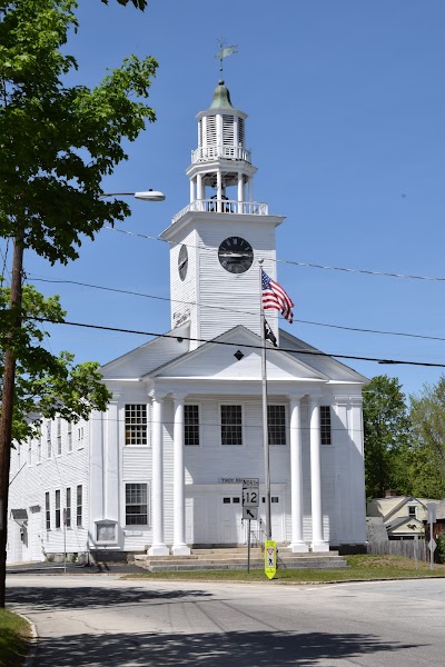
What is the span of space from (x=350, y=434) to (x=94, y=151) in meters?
36.0

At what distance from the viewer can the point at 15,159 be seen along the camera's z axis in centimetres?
1393

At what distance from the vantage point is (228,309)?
4962 cm

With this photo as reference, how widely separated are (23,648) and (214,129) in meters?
37.1

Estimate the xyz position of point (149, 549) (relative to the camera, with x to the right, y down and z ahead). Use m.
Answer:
(-2.95, 8.76, 45.31)

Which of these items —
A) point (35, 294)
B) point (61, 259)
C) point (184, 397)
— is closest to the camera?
point (61, 259)

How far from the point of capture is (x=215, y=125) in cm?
5059

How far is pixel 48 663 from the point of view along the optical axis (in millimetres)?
15023

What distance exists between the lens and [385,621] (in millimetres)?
19672

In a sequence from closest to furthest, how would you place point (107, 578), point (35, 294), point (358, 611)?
point (358, 611), point (35, 294), point (107, 578)

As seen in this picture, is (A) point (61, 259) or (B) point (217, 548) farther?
(B) point (217, 548)

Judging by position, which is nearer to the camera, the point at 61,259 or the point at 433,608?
the point at 61,259

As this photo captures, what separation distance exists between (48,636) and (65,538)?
94.5ft

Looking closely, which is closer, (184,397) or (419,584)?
(419,584)

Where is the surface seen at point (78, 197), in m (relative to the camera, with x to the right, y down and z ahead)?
(-2.00, -1.89, 15.49)

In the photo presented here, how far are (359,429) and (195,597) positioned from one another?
23.3 m

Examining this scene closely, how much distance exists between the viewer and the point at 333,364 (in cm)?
5100

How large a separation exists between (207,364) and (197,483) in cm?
507

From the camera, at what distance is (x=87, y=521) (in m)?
47.0

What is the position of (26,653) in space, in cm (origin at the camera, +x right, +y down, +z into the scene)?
(-282, 460, 1609)

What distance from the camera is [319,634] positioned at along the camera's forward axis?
695 inches

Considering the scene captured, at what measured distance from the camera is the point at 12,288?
2389cm

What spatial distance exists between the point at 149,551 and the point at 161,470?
3296mm
